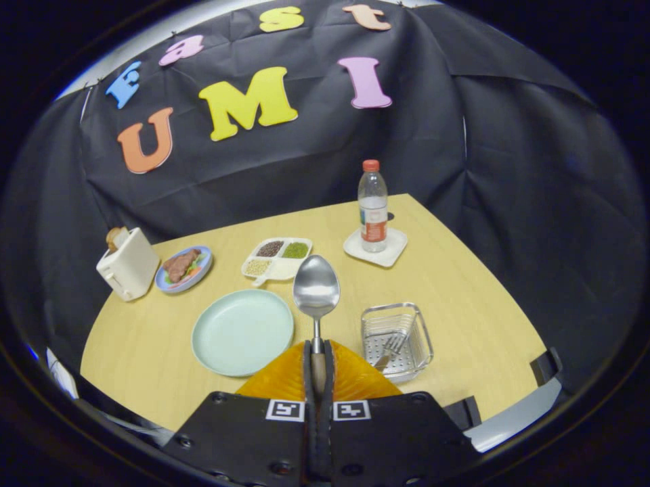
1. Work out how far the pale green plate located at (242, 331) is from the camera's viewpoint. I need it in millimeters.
351 millimeters
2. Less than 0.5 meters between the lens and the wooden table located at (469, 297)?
yes
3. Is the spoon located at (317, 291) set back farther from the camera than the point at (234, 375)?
no
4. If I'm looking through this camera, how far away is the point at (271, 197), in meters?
0.866 meters
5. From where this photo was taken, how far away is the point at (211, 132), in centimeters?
66.6 centimeters
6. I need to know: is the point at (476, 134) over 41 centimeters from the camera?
yes
